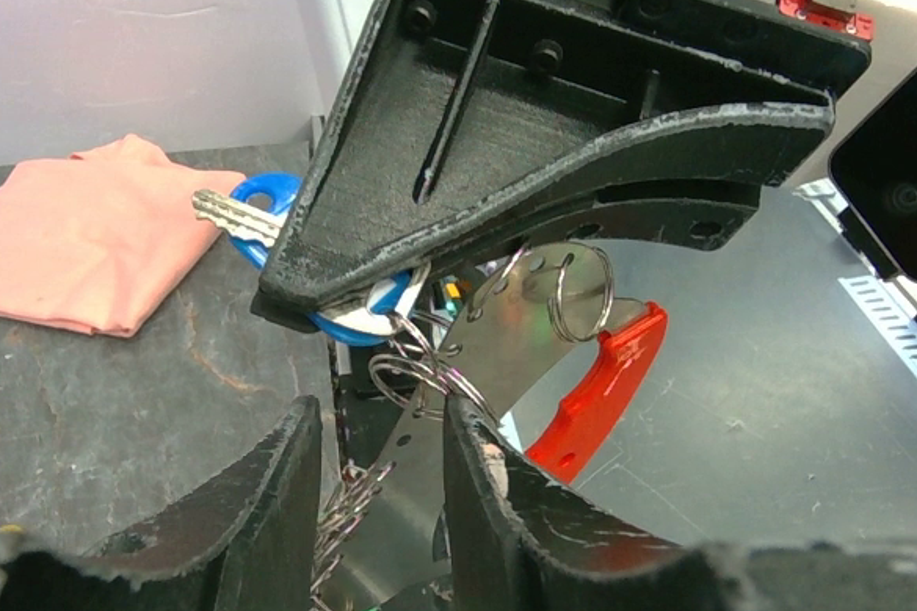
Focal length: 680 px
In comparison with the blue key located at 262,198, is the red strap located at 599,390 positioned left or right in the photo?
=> right
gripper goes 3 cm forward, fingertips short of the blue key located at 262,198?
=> yes
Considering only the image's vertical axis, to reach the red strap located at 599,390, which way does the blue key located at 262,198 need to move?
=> down
